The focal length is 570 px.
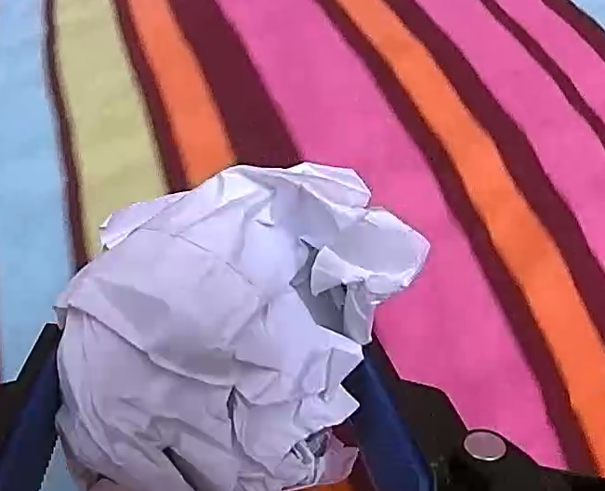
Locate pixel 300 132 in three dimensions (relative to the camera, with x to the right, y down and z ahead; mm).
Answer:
(0, -40, 200)

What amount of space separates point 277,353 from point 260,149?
4.76 inches

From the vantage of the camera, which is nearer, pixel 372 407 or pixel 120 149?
pixel 372 407

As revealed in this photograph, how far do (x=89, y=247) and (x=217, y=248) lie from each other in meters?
0.11

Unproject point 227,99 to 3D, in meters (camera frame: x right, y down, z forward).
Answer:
(-0.028, -0.056, 0.212)

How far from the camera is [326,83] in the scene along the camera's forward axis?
0.21 meters

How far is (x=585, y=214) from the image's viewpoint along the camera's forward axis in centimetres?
17.4

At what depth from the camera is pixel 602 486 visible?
0.07 m

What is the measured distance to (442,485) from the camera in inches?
2.85

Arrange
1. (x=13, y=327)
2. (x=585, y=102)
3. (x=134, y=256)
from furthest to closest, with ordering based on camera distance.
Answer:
(x=585, y=102), (x=13, y=327), (x=134, y=256)

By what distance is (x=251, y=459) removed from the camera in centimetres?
8.9

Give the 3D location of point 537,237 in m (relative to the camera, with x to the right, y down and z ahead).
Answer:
(0.076, -0.001, 0.172)

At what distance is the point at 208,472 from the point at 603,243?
14.4 centimetres

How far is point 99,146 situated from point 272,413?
0.15 m

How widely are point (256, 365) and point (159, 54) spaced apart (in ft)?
0.60

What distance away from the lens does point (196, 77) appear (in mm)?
219

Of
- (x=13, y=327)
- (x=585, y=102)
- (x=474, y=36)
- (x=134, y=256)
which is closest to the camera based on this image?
(x=134, y=256)

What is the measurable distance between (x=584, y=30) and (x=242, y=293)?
206mm

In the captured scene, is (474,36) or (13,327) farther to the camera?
(474,36)

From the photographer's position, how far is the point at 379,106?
20.3 centimetres

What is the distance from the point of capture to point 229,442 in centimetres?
8.7

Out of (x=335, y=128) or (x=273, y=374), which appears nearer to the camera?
(x=273, y=374)

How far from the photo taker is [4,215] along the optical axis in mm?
195
